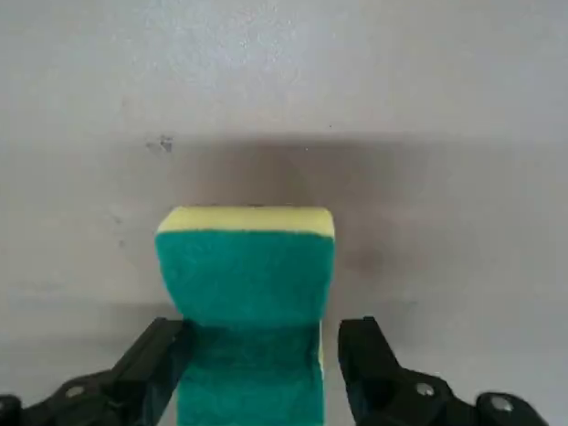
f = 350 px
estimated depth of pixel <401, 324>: 178 millimetres.
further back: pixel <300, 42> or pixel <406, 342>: Pixel <406, 342>.
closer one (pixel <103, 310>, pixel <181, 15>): Pixel <181, 15>.
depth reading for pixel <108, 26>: 139 millimetres.
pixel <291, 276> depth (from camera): 136 millimetres.
